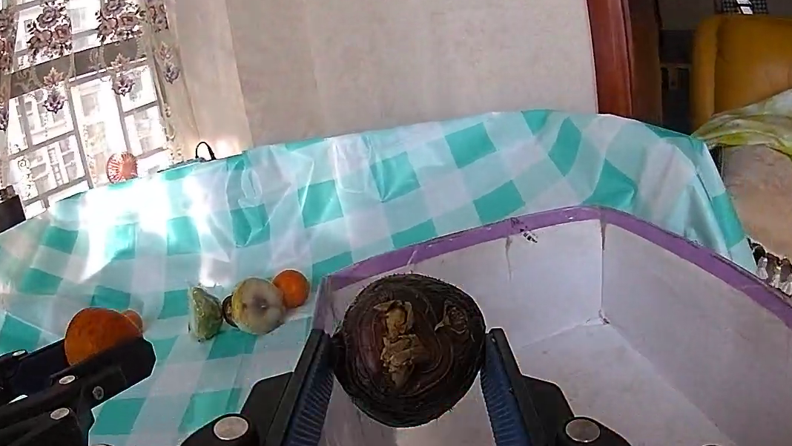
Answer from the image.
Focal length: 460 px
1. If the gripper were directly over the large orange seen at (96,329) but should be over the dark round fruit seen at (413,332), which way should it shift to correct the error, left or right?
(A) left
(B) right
B
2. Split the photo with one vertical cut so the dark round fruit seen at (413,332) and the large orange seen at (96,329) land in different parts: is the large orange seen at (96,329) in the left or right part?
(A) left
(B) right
A
